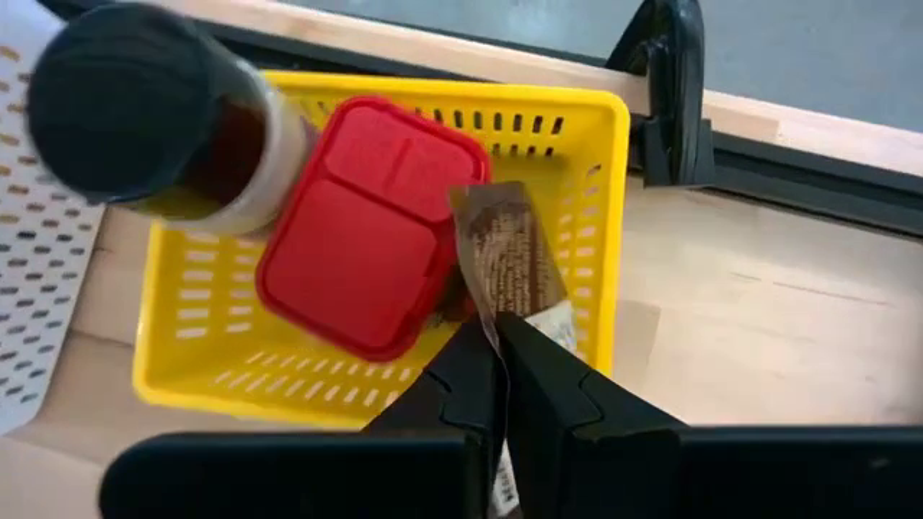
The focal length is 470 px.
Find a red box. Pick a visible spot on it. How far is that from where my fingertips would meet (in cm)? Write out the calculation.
Where the fingertips would meet: pixel (504, 338), depth ≈ 10.9 cm
Red box: pixel (356, 261), depth ≈ 12.1 cm
Ahead = object depth - fingertip depth = 12.1 - 10.9 = 1.2 cm
Right of the fingertips ≈ -3.7 cm
Down from the fingertips ≈ -1.8 cm
Straight-line distance = √(ahead² + right² + down²) = √(1.2² + (-3.7)² + (-1.8)²) = 4.3 cm
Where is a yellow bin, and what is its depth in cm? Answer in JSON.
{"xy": [225, 361], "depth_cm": 17.9}
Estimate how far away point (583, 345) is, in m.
0.152
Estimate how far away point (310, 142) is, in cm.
13.0
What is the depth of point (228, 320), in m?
0.187
